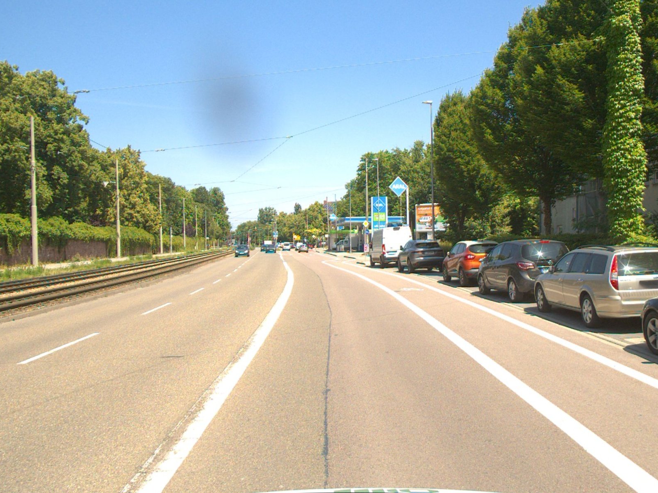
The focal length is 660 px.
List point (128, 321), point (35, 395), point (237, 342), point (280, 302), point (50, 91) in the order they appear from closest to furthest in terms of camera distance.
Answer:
point (35, 395) < point (237, 342) < point (128, 321) < point (280, 302) < point (50, 91)

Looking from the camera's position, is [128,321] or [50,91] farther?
[50,91]

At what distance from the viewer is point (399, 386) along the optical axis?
7167 mm

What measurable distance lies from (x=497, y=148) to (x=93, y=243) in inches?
1926

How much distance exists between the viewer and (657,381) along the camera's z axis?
7.85 meters

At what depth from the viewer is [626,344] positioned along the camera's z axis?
1072 cm

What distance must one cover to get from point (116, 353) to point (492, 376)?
5164 millimetres

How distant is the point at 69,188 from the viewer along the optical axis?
6520cm

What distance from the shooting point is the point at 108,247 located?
7135cm

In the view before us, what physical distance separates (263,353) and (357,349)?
1442 millimetres

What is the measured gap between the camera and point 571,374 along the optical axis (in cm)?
811

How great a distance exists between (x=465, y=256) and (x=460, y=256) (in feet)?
1.41

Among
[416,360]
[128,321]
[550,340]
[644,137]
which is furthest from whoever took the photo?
[644,137]

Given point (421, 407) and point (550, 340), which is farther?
point (550, 340)

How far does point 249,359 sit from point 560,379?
389 cm

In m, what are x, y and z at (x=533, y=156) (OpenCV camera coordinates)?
(8.45, -3.55, 27.14)

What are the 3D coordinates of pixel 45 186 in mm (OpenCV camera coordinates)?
(-21965, -4424, 52217)

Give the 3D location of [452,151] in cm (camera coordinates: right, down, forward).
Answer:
(686, -502, 3653)

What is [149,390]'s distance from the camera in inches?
274

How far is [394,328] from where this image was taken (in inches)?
480

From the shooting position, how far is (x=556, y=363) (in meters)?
8.96

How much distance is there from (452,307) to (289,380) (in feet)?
31.2

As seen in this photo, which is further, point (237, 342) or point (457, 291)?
point (457, 291)
